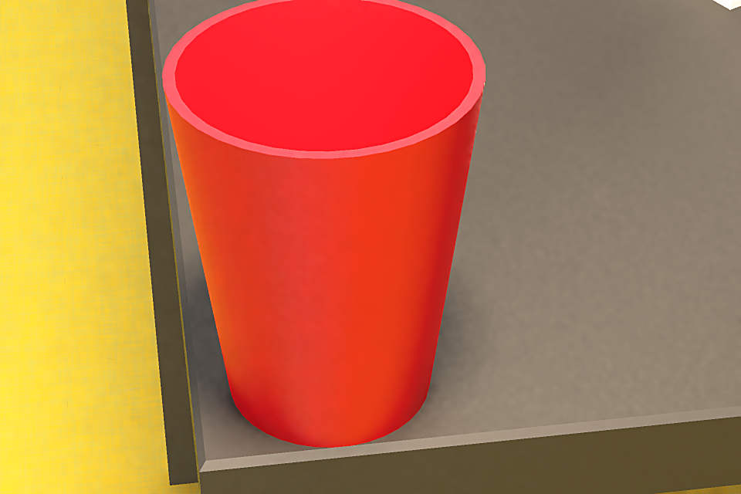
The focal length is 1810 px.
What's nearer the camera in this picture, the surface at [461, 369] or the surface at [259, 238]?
The surface at [259, 238] is closest.
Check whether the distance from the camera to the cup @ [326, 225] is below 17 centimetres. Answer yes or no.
no
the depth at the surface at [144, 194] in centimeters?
Its depth is about 144.6 centimetres.
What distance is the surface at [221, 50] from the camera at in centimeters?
Somewhere near 46.8 centimetres.
